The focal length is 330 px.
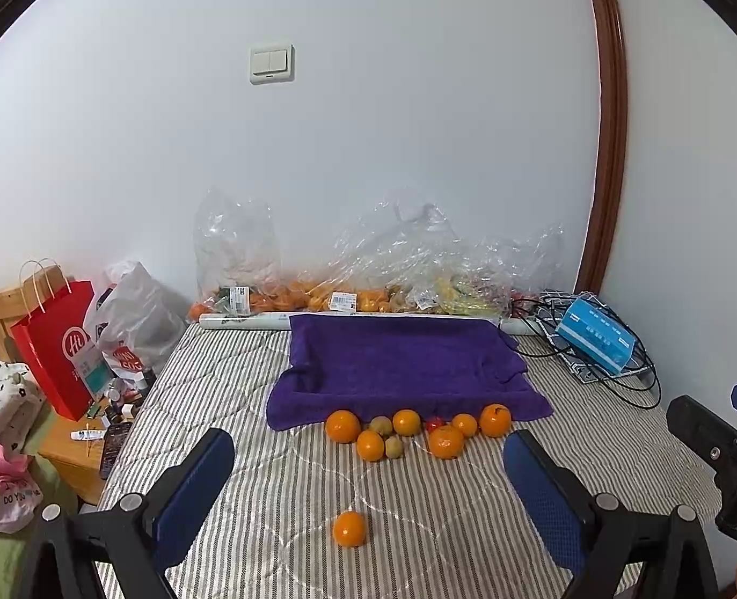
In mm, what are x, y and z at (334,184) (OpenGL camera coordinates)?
(-69, 239, -654)

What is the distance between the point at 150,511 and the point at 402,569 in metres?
0.279

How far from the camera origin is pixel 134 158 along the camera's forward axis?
563 mm

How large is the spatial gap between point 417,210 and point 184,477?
0.683m

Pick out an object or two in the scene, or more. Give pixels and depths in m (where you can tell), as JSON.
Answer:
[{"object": "red paper bag", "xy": [56, 347]}, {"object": "blue box", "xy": [595, 339], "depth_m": 0.500}, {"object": "purple towel-lined tray", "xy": [402, 360], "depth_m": 0.526}, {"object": "small red fruit", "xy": [432, 425], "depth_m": 0.387}]

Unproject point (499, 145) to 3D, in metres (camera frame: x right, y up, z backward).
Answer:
(0.286, 0.349, -0.637)

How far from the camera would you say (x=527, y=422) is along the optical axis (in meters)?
0.407

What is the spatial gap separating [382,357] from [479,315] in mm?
212

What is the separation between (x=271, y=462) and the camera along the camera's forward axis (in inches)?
13.48

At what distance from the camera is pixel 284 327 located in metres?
0.599

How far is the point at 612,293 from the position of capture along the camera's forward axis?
2.260ft

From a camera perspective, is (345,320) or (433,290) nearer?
(345,320)

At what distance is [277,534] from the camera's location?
0.847 feet

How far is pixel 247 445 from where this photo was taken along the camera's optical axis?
1.184ft

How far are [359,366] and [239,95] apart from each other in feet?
1.929

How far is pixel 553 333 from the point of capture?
0.574 m

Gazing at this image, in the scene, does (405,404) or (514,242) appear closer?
(405,404)

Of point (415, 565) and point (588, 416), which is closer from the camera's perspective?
point (415, 565)
